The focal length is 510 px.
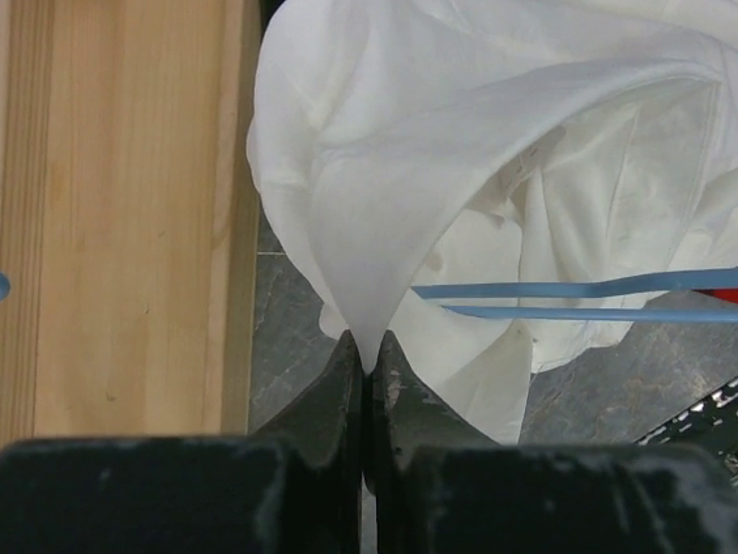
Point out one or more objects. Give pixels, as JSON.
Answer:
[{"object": "shirt", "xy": [474, 154]}]

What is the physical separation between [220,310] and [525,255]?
26.0 centimetres

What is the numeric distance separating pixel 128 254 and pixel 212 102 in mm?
161

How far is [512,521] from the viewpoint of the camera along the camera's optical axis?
31mm

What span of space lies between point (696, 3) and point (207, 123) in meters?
0.381

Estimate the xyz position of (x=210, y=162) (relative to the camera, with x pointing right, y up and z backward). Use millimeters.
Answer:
(-142, 103, -459)

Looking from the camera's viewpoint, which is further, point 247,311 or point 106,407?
point 106,407

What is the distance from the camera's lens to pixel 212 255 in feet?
1.347

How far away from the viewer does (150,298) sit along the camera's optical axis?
0.474 m

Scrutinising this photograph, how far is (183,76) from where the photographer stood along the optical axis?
465mm

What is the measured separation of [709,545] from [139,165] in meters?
0.518

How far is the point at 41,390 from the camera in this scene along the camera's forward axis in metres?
0.500

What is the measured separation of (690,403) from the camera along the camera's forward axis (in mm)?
387

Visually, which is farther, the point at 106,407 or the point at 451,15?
the point at 106,407

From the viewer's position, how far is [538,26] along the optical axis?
27.8 centimetres

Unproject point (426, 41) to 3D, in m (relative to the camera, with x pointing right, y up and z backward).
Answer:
(0.026, 0.105, -0.225)

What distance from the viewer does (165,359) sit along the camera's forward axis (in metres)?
0.471
